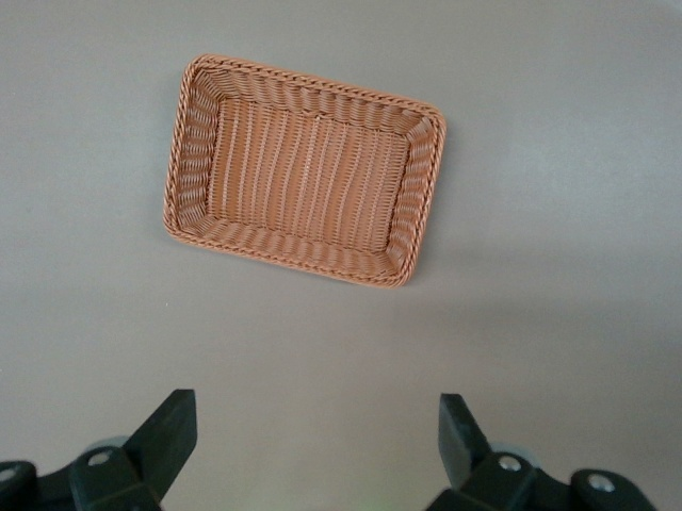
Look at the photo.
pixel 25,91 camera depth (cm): 58
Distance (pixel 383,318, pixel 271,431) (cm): 26
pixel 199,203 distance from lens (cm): 59
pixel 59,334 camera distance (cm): 64
